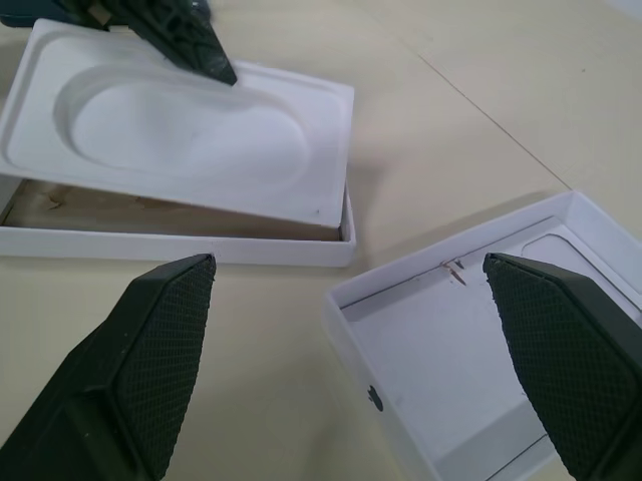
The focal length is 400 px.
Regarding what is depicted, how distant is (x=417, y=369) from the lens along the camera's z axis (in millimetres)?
176

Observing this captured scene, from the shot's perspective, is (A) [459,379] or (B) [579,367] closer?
(B) [579,367]

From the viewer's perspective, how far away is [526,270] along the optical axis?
8.4cm

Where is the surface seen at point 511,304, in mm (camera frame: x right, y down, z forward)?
(44, 14, 89)

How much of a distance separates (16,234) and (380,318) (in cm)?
17.5

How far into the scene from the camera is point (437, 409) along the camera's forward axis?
165mm

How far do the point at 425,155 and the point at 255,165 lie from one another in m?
0.13

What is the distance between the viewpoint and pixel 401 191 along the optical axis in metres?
0.25

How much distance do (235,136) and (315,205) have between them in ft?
0.19

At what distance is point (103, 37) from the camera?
196 millimetres

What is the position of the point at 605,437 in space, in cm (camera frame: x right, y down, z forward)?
(4.5, 3.1, 6.1)

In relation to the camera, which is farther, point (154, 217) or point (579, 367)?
point (154, 217)

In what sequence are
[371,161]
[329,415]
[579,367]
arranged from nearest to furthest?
[579,367] < [329,415] < [371,161]

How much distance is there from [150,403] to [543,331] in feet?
0.24

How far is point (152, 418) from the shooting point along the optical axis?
0.07 metres

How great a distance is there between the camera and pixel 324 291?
0.651 feet

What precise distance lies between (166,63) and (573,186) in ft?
0.91

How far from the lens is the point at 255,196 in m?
0.20

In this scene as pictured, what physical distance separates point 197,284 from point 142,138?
0.14 meters

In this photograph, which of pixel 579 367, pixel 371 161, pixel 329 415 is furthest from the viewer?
pixel 371 161

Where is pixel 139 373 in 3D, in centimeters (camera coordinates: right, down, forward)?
(-2.8, 2.1, 6.2)

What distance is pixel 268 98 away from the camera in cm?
21.6

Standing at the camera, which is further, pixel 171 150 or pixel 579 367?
pixel 171 150
